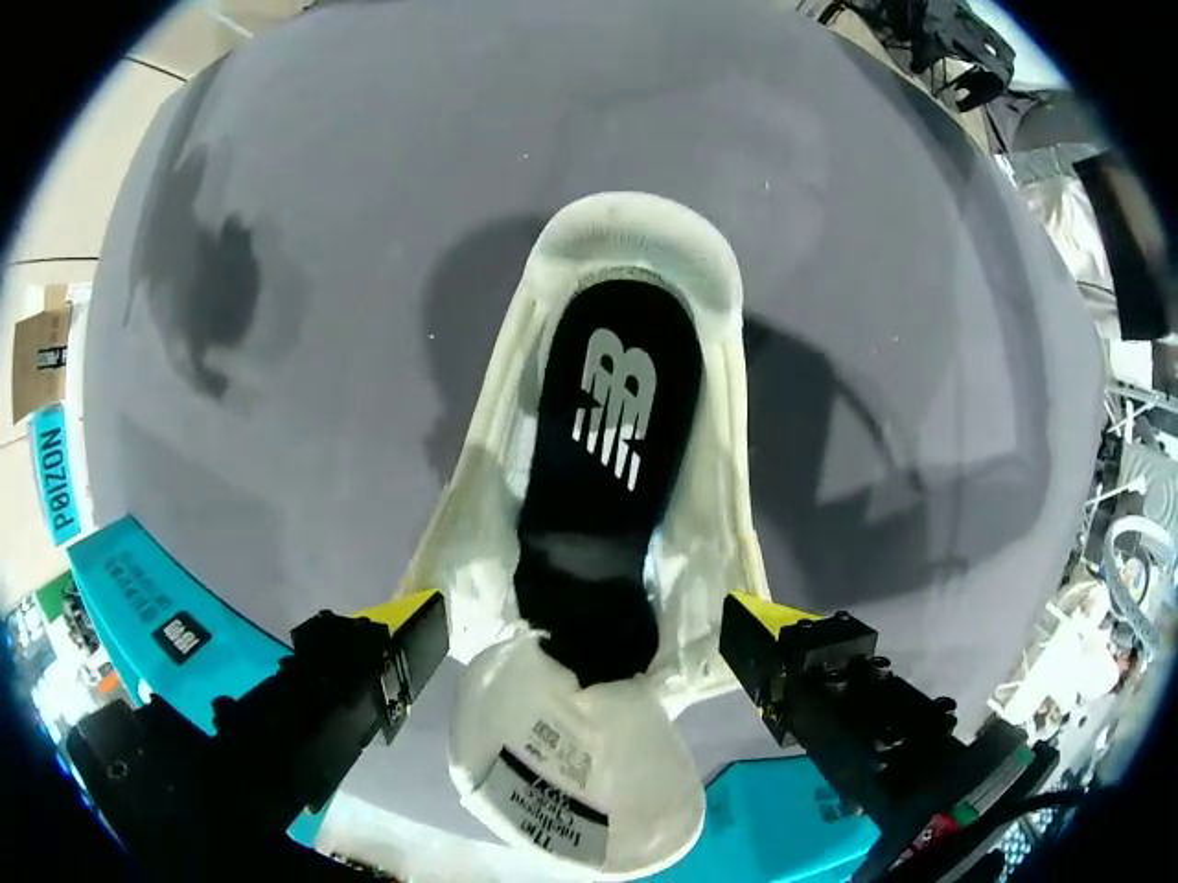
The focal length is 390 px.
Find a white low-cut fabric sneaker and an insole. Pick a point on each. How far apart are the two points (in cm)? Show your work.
White low-cut fabric sneaker: pixel (586, 543), depth ≈ 16.0 cm
Insole: pixel (623, 372), depth ≈ 14.3 cm
Difference in the image plane ≈ 6.9 cm
Depth difference = 16.0 - 14.3 = 1.7 cm
Straight-line distance = sqrt(difference in the image plane^2 + depth difference^2) = sqrt(6.9^2 + 1.7^2) = 7.1 cm
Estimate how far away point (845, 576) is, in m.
0.207
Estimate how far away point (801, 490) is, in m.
0.196
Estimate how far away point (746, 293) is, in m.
0.175
